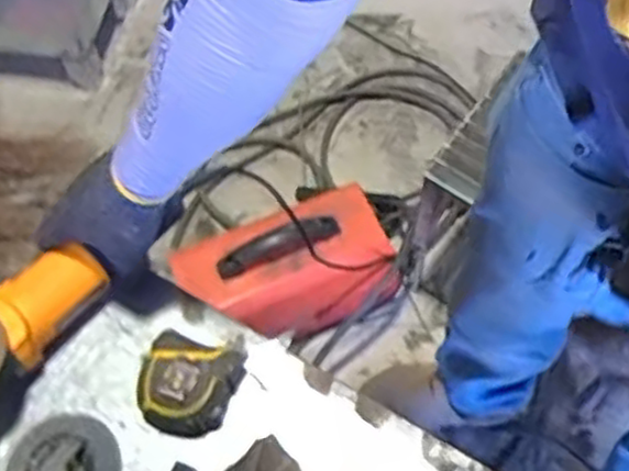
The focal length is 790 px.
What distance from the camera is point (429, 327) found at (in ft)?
4.243

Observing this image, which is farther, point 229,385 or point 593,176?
point 229,385

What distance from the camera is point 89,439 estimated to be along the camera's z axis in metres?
0.699

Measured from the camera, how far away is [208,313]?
2.494 feet

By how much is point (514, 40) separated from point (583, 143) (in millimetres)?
1094

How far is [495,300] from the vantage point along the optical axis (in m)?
0.748

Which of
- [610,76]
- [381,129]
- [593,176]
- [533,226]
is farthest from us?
[381,129]

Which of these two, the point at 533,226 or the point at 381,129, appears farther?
the point at 381,129

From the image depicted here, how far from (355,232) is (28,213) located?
63.6 cm

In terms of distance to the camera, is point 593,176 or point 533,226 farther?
point 533,226

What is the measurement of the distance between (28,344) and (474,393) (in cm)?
63.0

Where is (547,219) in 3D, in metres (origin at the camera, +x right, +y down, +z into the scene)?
(0.184, -0.014, 0.616)

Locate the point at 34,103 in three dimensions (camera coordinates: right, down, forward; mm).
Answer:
(-519, -248, 1472)

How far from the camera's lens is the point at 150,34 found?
5.266 feet

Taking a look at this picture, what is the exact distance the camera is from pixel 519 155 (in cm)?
61.2

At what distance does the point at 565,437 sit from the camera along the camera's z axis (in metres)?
1.225

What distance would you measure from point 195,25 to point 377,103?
1066 millimetres

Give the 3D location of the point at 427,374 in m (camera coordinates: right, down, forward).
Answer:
(0.180, 0.218, 1.264)

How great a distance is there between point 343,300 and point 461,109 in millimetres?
463

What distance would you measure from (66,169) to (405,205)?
2.081 ft

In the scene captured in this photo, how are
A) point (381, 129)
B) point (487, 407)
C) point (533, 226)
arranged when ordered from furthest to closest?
point (381, 129)
point (487, 407)
point (533, 226)

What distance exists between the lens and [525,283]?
69.9 cm

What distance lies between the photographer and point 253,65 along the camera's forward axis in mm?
475
